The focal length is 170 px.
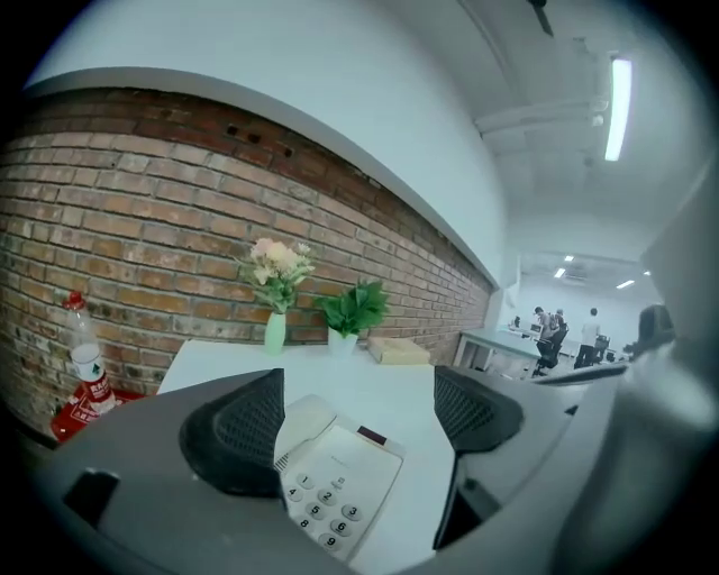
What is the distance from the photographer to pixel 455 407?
0.062 meters

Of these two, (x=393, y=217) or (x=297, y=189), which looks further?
(x=393, y=217)

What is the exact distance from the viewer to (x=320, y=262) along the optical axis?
0.597 metres

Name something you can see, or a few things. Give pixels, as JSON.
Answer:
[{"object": "telephone", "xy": [336, 489]}]

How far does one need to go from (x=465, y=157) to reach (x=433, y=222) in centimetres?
66.7

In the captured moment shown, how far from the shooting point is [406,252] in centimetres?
88.8

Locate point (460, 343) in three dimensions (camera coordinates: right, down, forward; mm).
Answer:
(1151, 649, 1705)

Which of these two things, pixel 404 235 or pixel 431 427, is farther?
pixel 404 235

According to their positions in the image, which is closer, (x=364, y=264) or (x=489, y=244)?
(x=364, y=264)

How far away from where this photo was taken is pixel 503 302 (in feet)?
7.636

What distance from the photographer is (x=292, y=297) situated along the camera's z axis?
431 mm

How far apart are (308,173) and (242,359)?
61.7 cm

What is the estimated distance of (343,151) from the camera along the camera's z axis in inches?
19.39

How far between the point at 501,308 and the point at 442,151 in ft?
8.855

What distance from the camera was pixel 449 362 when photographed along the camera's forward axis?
165.5 centimetres

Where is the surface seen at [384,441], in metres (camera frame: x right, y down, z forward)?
(0.046, 0.273, 0.233)

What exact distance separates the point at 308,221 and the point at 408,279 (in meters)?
0.619

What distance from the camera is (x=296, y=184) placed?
1.627 feet
